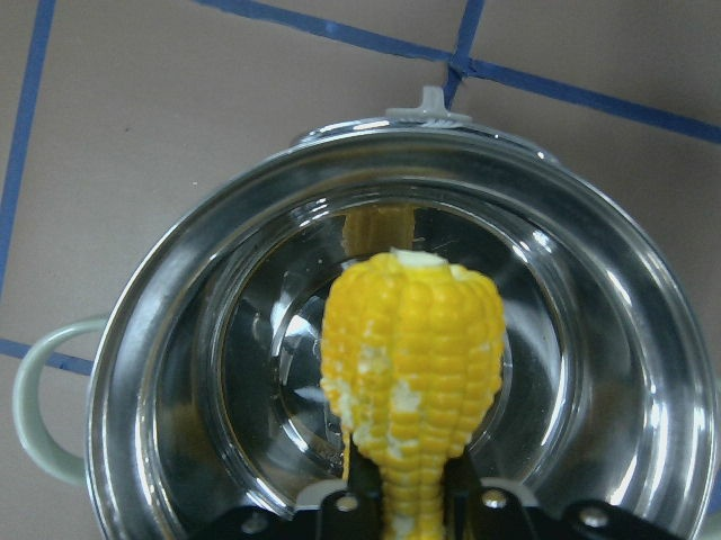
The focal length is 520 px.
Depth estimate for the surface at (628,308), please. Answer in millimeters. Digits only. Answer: 202
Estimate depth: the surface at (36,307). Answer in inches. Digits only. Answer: 13.0
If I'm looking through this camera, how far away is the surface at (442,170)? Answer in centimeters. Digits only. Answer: 19.5
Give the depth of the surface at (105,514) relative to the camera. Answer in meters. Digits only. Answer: 0.198
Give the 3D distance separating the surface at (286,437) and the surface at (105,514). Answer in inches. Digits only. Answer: 4.2
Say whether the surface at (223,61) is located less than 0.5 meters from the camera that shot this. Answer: yes
